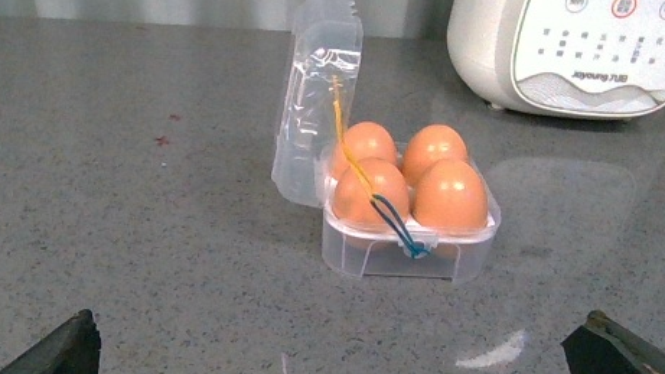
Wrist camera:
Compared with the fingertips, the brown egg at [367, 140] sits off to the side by 4.2 centimetres to the right.
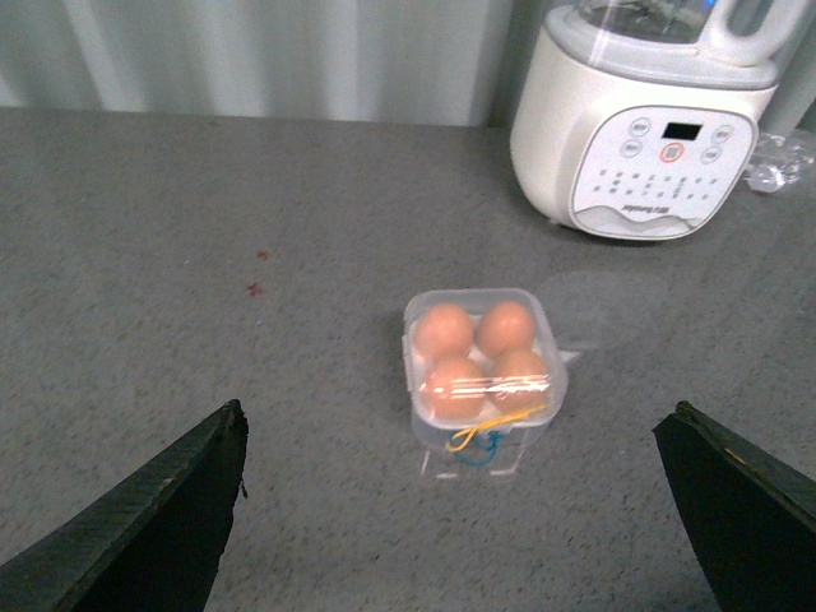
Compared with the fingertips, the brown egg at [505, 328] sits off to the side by 5.9 centimetres to the right.
